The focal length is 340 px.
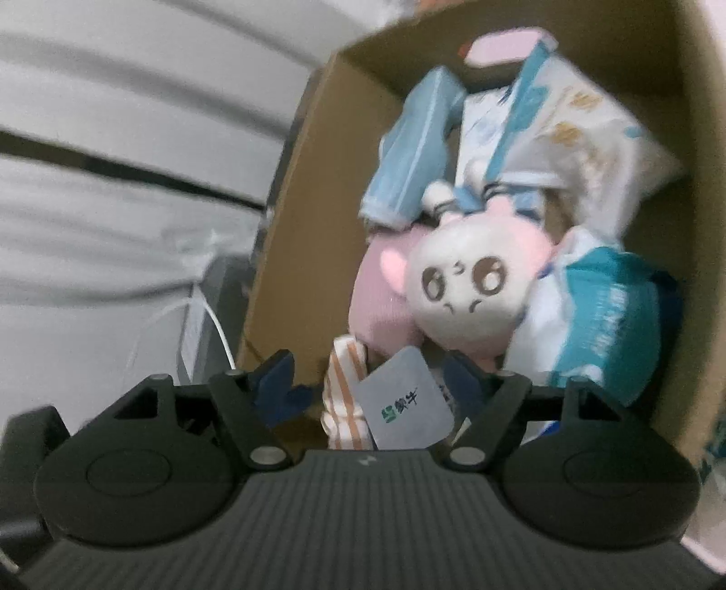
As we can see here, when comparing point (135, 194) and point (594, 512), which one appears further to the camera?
point (135, 194)

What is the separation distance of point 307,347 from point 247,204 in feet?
3.607

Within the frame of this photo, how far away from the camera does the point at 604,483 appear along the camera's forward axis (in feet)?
0.135

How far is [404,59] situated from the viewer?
0.754ft

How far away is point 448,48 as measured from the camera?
20.2 centimetres

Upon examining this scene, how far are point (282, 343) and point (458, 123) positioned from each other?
0.231 metres

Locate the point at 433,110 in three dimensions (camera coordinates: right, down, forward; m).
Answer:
(0.050, -0.137, 0.236)

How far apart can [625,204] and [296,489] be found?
0.652 ft

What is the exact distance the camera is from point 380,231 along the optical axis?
0.893 ft

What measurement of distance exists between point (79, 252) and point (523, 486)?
3.995ft

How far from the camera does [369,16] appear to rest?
1.042 m

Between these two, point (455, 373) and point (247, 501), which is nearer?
point (247, 501)

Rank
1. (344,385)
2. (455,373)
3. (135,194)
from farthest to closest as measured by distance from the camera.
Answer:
(135,194), (344,385), (455,373)

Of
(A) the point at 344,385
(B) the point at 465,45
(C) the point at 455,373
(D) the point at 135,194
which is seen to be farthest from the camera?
(D) the point at 135,194

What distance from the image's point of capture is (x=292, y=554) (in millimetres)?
34

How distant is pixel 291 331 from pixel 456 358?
149 millimetres

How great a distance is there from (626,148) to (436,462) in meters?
0.196

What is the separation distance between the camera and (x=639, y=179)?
137 millimetres

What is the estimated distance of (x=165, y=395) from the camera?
7.7 cm

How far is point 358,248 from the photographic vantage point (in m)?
0.269

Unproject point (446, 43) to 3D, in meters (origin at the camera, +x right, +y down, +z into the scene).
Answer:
(0.057, -0.178, 0.197)

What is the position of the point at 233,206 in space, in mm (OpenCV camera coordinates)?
(-504, -297, 1167)

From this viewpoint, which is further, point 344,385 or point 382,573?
point 344,385
